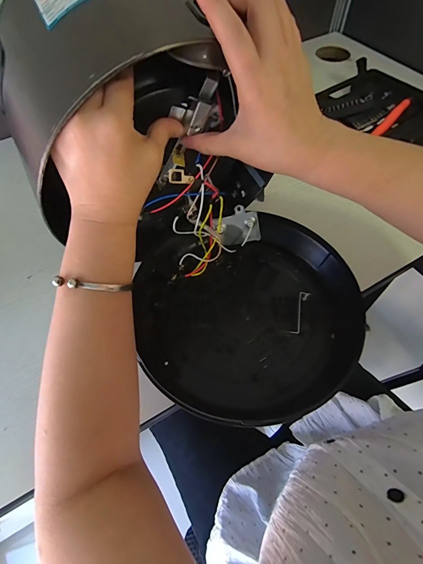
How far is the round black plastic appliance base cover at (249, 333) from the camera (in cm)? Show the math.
Edges: (133, 317), (365, 317)
Real size ≈ 27.0 cm
Size in the image = 365 - 133 = 232 px
Focal length ≈ 310 px
Depth = focal length * real size / size in the image = 310 * 27.0 / 232 = 36.1 cm
